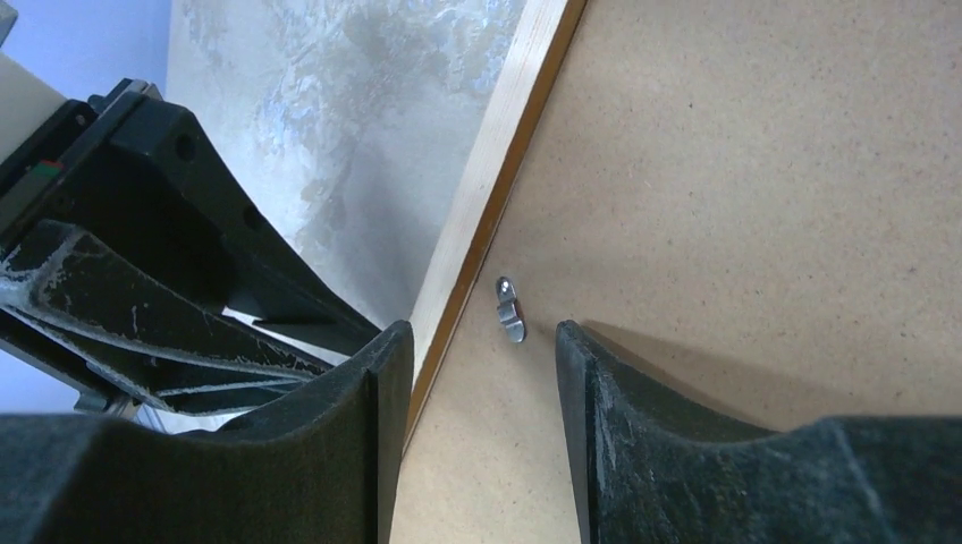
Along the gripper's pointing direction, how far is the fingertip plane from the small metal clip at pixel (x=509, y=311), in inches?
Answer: 0.7 inches
